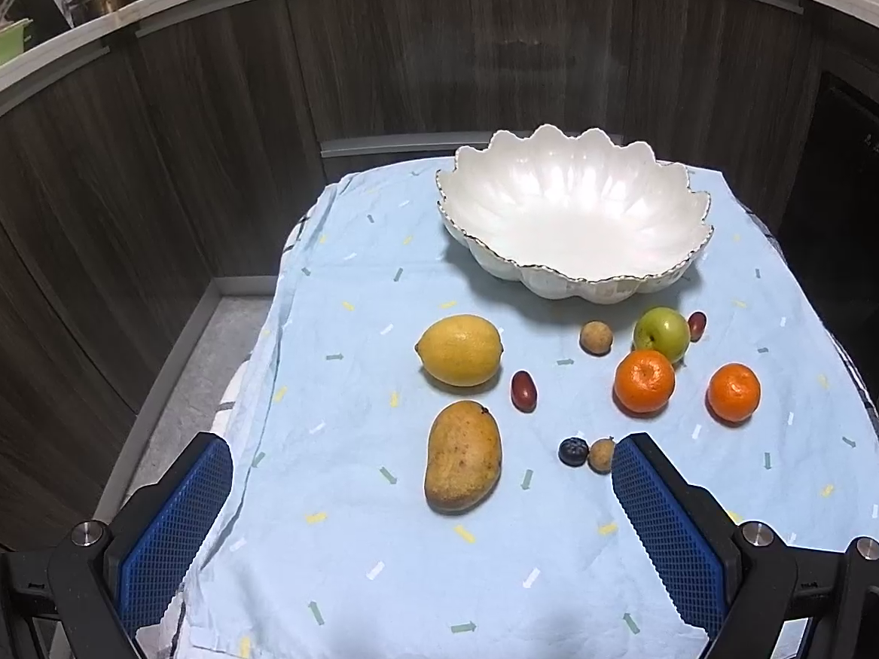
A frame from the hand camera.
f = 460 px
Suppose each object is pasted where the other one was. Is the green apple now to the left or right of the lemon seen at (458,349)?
left
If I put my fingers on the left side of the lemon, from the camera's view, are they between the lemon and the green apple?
no
